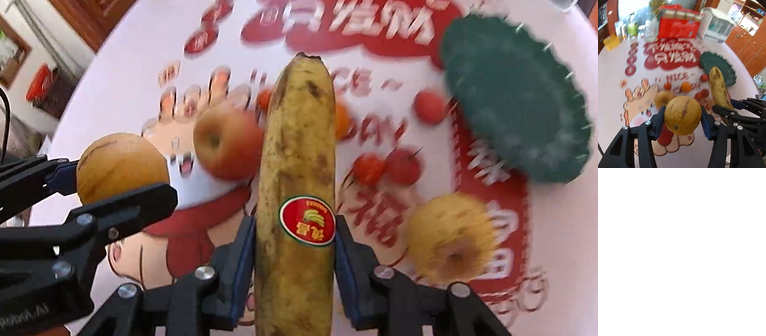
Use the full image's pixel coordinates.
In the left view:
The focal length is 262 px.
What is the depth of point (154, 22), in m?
0.416
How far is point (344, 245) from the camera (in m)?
0.095
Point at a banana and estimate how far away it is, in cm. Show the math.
Location: (296, 224)
Opposite edges: (255, 234), (334, 236)
Apparent size = sqrt((334 - 255)^2 + (236 - 234)^2) = 79 px
Actual size: about 3.1 cm
Depth = focal length * actual size / apparent size = 262 * 3.1 / 79 = 10.3 cm
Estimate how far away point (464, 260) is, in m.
0.133
